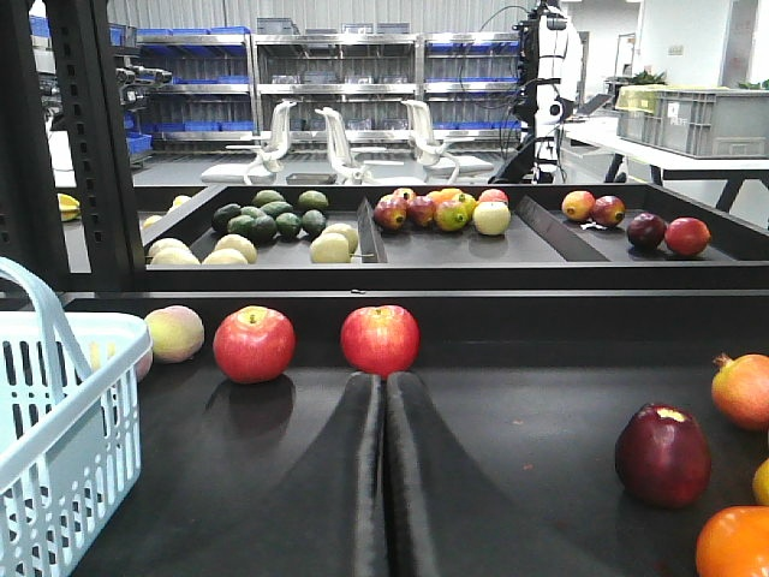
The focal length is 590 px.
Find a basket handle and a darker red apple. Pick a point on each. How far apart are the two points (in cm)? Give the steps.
Basket handle: at (52, 321), depth ≈ 39.5 cm
Darker red apple: at (661, 451), depth ≈ 49.6 cm
Difference in the image plane ≈ 46.2 cm
Depth difference = 49.6 - 39.5 = 10.1 cm
Distance = √(difference in the image plane² + depth difference²) = √(46.2² + 10.1²) = 47.3 cm
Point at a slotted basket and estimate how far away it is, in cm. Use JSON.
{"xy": [70, 463], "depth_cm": 43.3}
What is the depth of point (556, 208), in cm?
161.2
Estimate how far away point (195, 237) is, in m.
1.320
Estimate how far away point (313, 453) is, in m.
0.084
